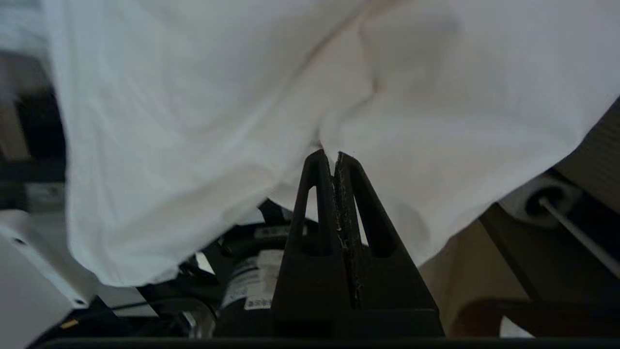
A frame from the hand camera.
- For this image, is the surface at (519, 210) less than 53 in away from the camera?
- Yes.
- Depth to the surface at (566, 200), please.
- I'd say 25.8 in.
- What's the 3D distance the surface at (519, 210) to the surface at (566, 200)?
- The distance is about 3.5 in.
